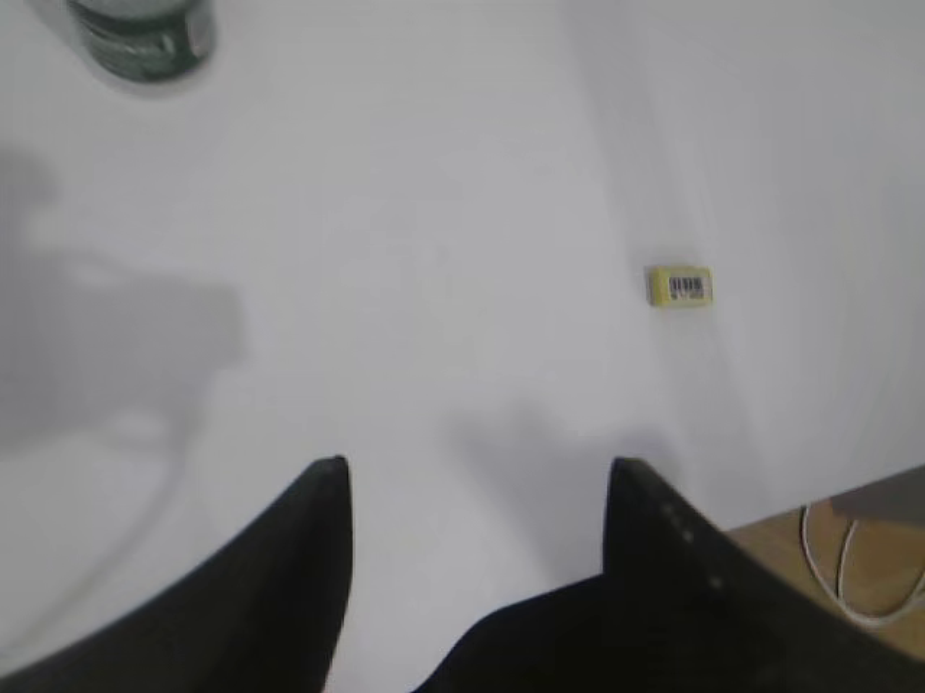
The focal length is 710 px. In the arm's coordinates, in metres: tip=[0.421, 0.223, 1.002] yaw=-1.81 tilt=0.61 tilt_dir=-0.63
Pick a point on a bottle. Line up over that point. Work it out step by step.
Bottle: at (142, 39)
Spot straight below the gripper: (344, 475)
Error right in the image ≈ -0.094 m
Error up in the image ≈ 0.173 m
Image right, in the arm's axes = (cos(yaw), sin(yaw)) = (cos(-1.81), sin(-1.81)) = (-0.237, -0.972)
Image up, in the arm's axes = (-sin(yaw), cos(yaw)) = (0.972, -0.237)
Move = error right × image right + error up × image up = -0.094 × (-0.237, -0.972) + 0.173 × (0.972, -0.237) = (0.190, 0.050) m
Target = tip + move = (0.421, 0.223) + (0.190, 0.050) = (0.611, 0.273) m
Length of the move = √(0.190² + 0.050²) = 0.196 m
Lined up before the move (within 0.02 m)? 0.196 ≥ 0.02, so no
